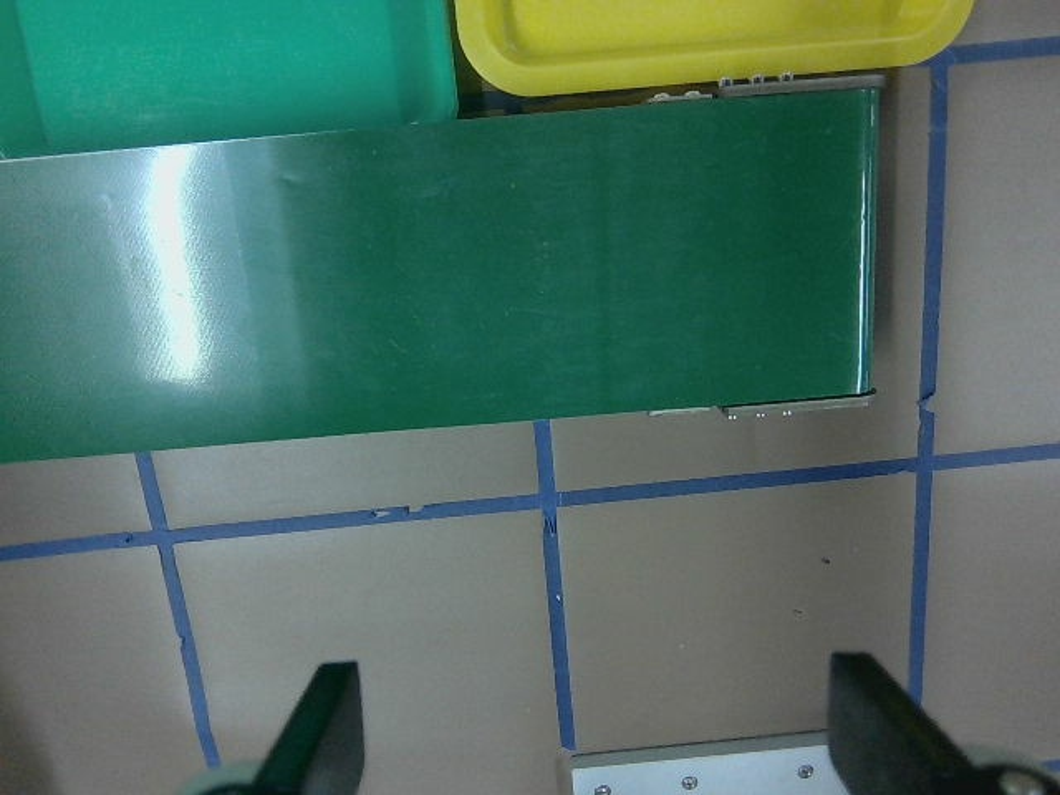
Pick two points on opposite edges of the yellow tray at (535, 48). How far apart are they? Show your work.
Real size ≈ 24.6 cm
Edges: (464, 48), (943, 48)
Apparent size = 943 − 464 = 479 px
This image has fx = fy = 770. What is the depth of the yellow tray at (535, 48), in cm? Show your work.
Depth = focal length × real size ÷ apparent size = 770 × 24.6 ÷ 479 = 39.5 cm
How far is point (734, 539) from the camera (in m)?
0.496
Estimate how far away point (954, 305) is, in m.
0.460
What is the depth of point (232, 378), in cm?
39.0
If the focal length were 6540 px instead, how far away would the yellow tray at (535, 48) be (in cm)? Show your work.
Depth = focal length × real size ÷ apparent size = 6540 × 24.6 ÷ 479 = 335.9 cm
